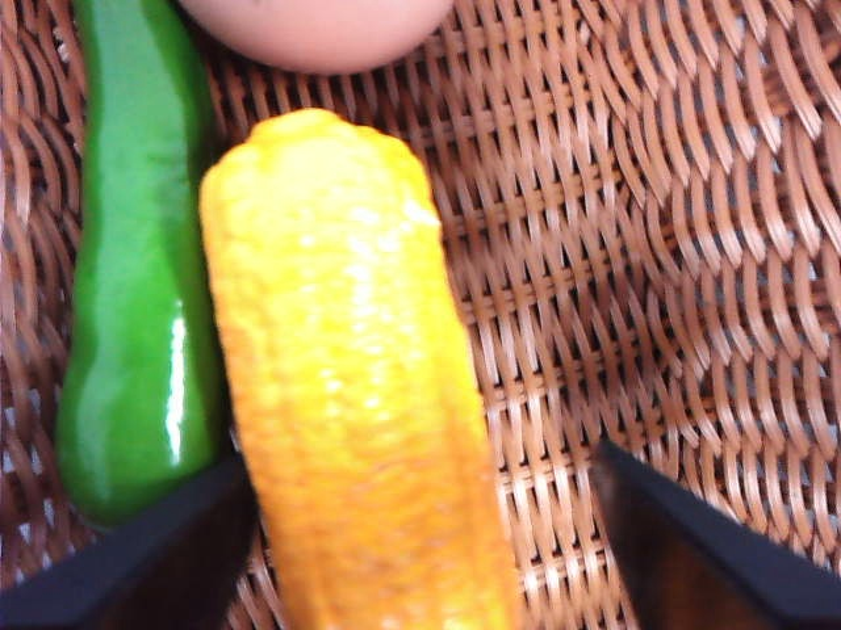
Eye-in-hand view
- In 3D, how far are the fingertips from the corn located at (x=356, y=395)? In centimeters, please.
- 3.3 centimetres
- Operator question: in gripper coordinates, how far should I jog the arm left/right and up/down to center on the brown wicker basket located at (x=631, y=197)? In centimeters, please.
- Right: 4.9 centimetres, then up: 4.6 centimetres
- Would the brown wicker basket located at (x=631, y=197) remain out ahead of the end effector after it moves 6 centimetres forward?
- No
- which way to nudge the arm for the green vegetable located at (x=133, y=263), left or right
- Left
